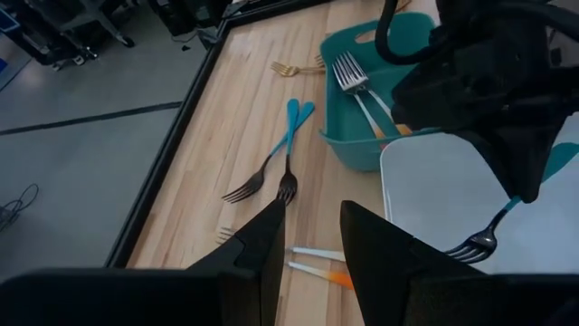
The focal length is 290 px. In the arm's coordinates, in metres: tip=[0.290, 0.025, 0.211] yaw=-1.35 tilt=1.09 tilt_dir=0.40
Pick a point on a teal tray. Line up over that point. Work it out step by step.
Teal tray: pixel (348, 148)
Going straight down, the gripper lands: below the picture
Error right in the picture: about 0.004 m
Error up in the picture: about 0.164 m
Picture right, in the arm's axes = (cos(yaw), sin(yaw)) = (cos(-1.35), sin(-1.35)) = (0.219, -0.976)
Picture up, in the arm's axes = (-sin(yaw), cos(yaw)) = (0.976, 0.219)
Move = error right * picture right + error up * picture up = 0.004 * (0.219, -0.976) + 0.164 * (0.976, 0.219) = (0.161, 0.032) m
Target = tip + move = (0.290, 0.025) + (0.161, 0.032) = (0.451, 0.057) m
Distance to move = sqrt(0.161^2 + 0.032^2) = 0.164 m
Lined up before the move (within 0.02 m)? 0.164 >= 0.02, so no
